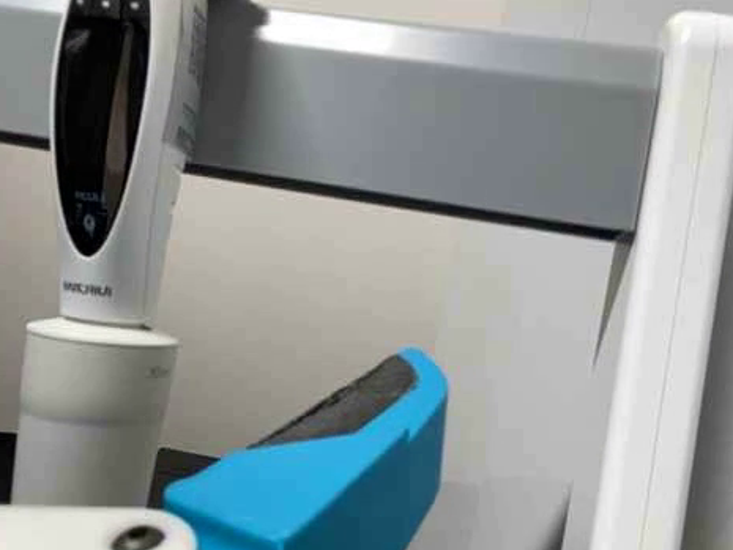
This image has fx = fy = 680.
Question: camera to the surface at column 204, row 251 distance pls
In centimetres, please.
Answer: 92.0cm

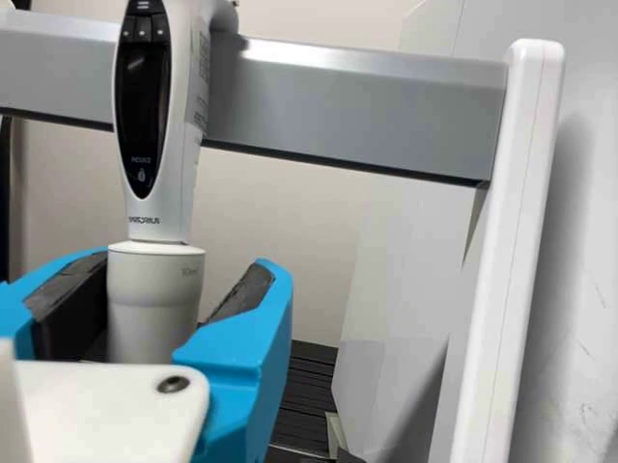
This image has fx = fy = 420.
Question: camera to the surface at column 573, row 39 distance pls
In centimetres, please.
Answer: 19.6cm

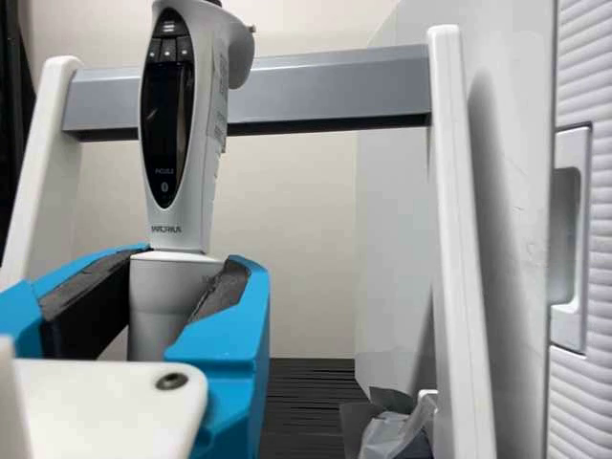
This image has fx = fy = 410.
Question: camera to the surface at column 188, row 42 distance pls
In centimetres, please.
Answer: 12.0cm

